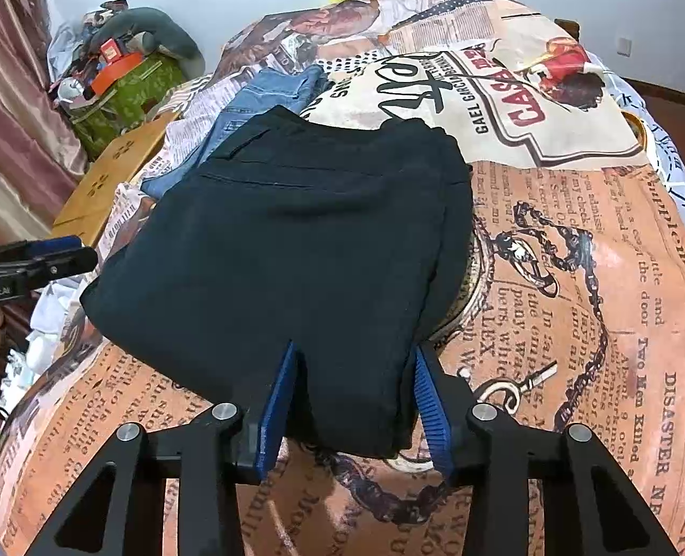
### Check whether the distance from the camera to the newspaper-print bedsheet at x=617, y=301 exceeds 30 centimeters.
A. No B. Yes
A

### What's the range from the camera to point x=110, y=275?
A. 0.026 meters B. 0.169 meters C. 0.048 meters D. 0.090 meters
B

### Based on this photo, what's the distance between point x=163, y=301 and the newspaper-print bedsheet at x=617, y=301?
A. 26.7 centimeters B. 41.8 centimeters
A

